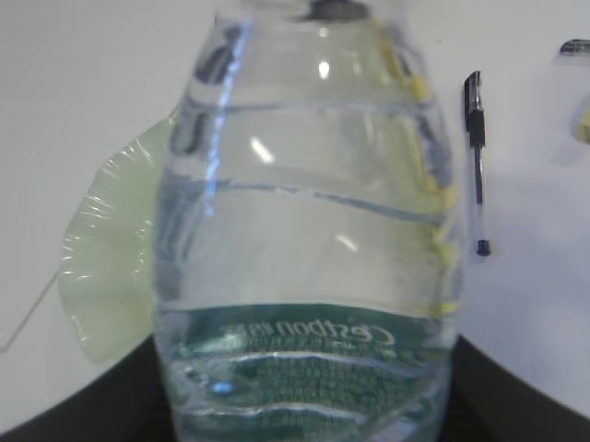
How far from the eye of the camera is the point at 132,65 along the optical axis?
1.845 ft

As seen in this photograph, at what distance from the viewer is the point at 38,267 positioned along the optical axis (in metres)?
0.476

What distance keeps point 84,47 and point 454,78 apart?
504mm

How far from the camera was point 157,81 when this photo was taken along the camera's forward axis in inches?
20.89

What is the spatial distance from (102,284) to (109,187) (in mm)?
90

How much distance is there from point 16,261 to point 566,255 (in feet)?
1.690

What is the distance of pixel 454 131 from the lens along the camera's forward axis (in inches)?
13.76

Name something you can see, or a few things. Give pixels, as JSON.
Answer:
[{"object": "water bottle", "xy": [309, 277]}]

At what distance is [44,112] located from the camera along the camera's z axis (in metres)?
0.595

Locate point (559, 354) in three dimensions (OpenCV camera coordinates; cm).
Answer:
(15.0, 8.6, 26.1)

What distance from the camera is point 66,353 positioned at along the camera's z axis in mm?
413

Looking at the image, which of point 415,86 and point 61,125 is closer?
point 415,86

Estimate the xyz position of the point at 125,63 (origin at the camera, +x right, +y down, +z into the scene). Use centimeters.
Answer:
(-21.2, -17.6, 57.0)

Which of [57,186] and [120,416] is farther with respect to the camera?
[57,186]

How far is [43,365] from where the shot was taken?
418 millimetres

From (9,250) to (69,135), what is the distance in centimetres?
14.8

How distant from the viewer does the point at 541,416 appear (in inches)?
2.63

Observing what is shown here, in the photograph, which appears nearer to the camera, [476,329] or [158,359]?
[158,359]
